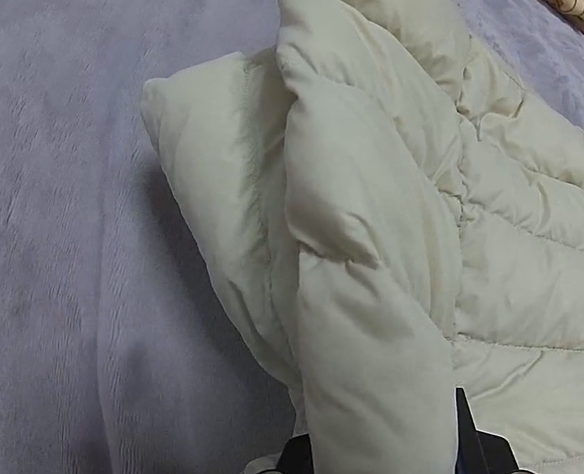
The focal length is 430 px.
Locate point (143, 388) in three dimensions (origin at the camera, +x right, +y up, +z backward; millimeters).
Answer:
(-55, -50, -137)

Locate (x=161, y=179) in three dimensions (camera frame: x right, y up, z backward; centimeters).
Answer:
(-5.5, 2.4, -16.9)

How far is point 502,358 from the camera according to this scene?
132 mm

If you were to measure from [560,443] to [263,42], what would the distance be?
0.235 m

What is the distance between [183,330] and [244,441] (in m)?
0.046

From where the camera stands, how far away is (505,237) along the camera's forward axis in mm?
146

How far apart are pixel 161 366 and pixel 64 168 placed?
89 millimetres

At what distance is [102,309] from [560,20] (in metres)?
0.530

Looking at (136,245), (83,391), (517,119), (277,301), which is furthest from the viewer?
(517,119)

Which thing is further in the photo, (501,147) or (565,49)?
(565,49)

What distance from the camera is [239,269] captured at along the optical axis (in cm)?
10.3

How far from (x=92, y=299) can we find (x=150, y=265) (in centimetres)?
2.6

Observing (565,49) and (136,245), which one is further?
(565,49)

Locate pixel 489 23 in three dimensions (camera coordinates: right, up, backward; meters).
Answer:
(0.155, 0.190, -0.303)

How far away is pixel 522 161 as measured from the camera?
177 millimetres

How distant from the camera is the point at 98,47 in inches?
6.92

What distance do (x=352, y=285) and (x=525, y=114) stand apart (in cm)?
17.0

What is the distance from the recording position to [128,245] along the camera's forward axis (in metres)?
0.156

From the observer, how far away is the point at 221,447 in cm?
13.8

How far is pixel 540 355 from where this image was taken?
137mm

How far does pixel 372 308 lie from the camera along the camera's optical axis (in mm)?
72

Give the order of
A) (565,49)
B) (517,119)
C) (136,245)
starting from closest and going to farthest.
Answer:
(136,245) → (517,119) → (565,49)

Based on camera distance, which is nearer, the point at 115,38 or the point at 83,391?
the point at 83,391
